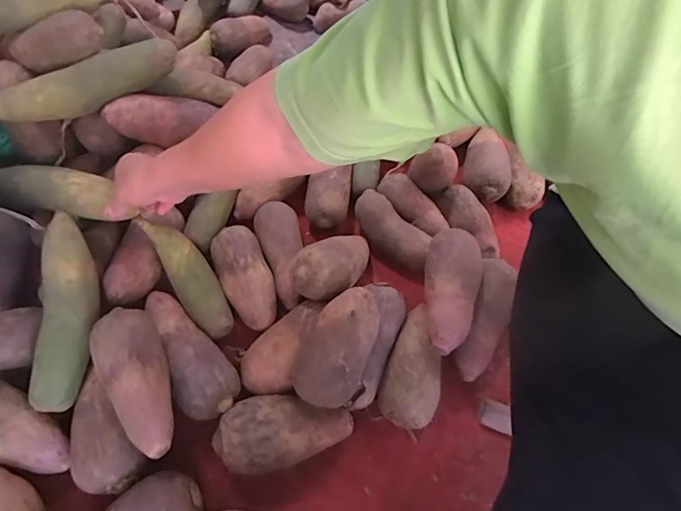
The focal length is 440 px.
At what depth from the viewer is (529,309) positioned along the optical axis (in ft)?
1.198

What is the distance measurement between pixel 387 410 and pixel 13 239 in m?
0.531

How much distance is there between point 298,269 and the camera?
0.561 metres

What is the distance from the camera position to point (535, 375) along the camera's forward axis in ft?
1.103

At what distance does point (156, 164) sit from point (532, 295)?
1.257 feet

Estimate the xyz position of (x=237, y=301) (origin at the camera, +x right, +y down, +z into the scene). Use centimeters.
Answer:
(-14.0, 6.2, 58.6)

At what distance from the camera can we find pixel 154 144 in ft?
1.980

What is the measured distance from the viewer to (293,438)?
1.606ft

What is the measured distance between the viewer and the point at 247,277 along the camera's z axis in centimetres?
59.0

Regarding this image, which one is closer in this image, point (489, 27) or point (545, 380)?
point (489, 27)

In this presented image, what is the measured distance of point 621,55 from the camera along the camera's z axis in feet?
0.576

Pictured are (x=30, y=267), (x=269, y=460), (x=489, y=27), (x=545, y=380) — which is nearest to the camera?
(x=489, y=27)

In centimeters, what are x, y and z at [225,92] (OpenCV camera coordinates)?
(-17.3, -24.3, 65.4)

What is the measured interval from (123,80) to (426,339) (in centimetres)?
51.7

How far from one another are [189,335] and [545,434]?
406 millimetres

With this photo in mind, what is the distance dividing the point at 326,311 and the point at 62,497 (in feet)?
1.152

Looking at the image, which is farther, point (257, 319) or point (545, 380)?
point (257, 319)

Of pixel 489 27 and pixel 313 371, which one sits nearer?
pixel 489 27

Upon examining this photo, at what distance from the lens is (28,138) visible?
1.873ft

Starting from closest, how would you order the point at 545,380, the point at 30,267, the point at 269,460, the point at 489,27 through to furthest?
the point at 489,27 < the point at 545,380 < the point at 269,460 < the point at 30,267

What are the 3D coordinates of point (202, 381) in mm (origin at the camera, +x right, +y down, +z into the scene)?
(-159, 145, 495)

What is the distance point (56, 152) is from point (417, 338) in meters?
0.560

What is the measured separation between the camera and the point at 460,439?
1.902 ft
